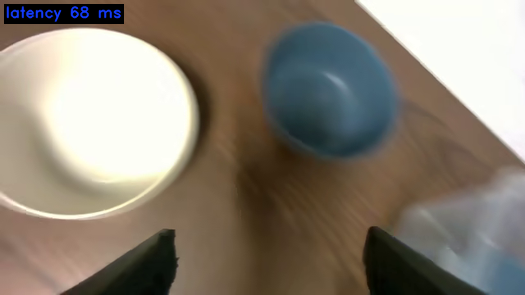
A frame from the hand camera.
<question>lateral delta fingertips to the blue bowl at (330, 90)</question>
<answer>Right by 9.2 cm</answer>
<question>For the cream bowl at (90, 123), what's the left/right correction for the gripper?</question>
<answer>Left by 18.3 cm</answer>
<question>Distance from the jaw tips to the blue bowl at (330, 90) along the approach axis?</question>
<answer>29.7 cm</answer>
